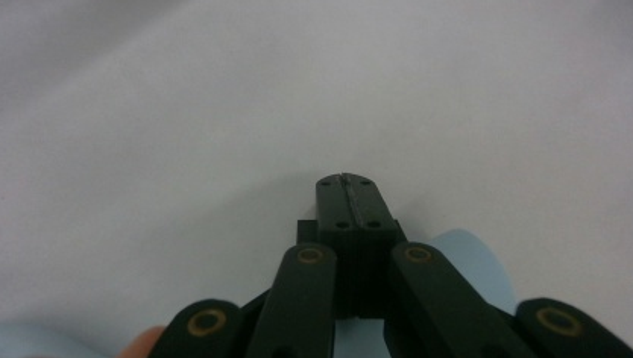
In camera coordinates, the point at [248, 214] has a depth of 0.114 m.
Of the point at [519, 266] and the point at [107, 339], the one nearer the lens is the point at [107, 339].
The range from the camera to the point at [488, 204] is 0.126 m.
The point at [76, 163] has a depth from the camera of 0.109 m.
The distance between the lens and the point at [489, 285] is 0.121 m.
